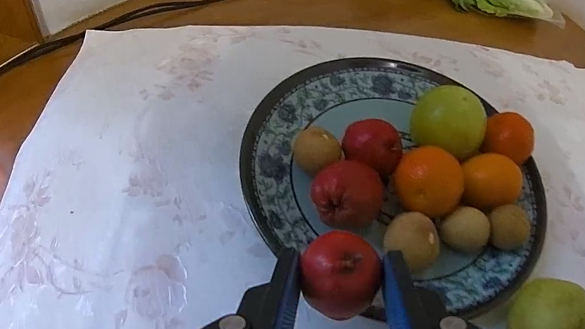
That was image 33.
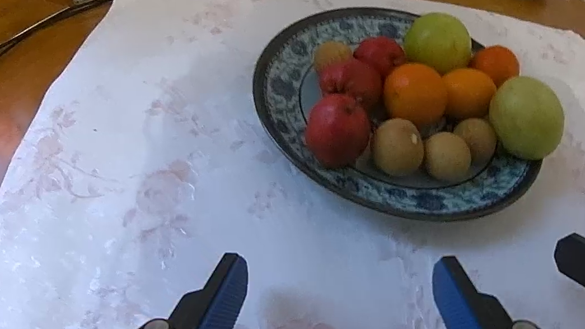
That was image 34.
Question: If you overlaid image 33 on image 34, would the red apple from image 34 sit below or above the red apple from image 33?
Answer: above

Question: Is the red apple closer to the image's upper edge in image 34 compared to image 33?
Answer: yes

